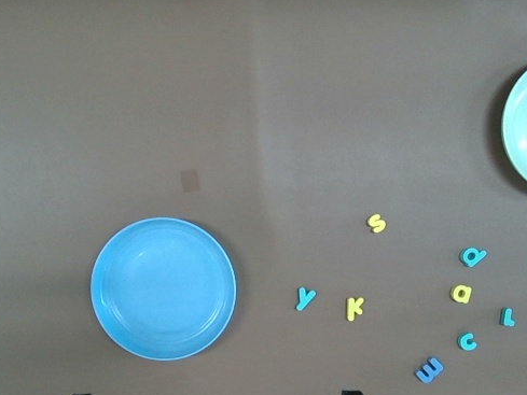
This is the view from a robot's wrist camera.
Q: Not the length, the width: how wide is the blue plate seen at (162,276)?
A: ~7.7 in.
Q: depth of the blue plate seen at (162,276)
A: ~23.1 in.
